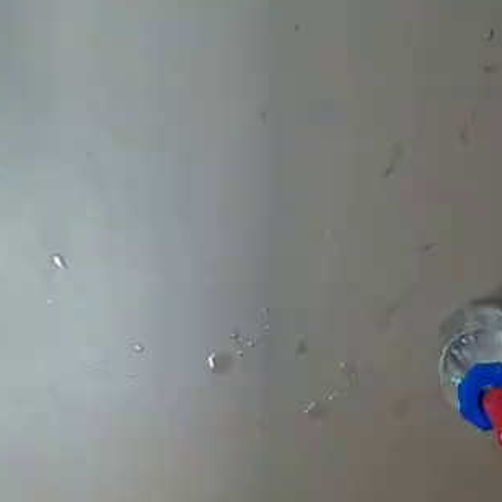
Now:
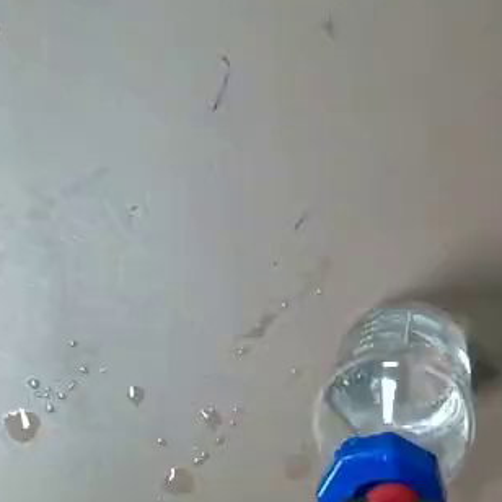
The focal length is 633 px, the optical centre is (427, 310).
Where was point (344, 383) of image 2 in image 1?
[463, 341]
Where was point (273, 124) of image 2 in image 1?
[419, 187]
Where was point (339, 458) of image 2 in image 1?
[470, 373]
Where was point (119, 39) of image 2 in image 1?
[335, 128]
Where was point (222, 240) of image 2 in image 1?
[376, 253]
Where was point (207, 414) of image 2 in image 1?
[344, 366]
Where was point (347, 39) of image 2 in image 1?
[471, 143]
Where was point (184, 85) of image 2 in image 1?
[370, 158]
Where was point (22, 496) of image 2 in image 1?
[208, 412]
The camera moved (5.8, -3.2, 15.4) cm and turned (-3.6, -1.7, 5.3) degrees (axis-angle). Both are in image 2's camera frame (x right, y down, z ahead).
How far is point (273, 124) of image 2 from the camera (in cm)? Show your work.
Same point in image 1: (419, 187)
Lens distortion: small
With the camera's turn undone = (419, 187) rotated by (3.6, 1.7, -5.3) degrees = (424, 146)
Disparity in x = 424 - 273 = 151 px
Pixels from centre = 424 - 427 = -3 px
Depth = (focal length * move right - pixels from centre * move ahead) / disparity = (633 * 5.8 - (-3) * 15.4) / 151 = (3671.4 - (-46.2)) / 151 = 3717.6 / 151 = 24.6 cm
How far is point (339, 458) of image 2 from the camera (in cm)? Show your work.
Same point in image 1: (470, 373)
Lens distortion: small
With the camera's turn undone = (470, 373) rotated by (3.6, 1.7, -5.3) degrees = (492, 328)
Disparity in x = 492 - 339 = 153 px
Pixels from centre = 492 - 427 = 65 px
Depth = (focal length * move right - pixels from centre * move ahead) / disparity = (633 * 5.8 - 65 * 15.4) / 153 = (3671.4 - 1001) / 153 = 2670.4 / 153 = 17.5 cm
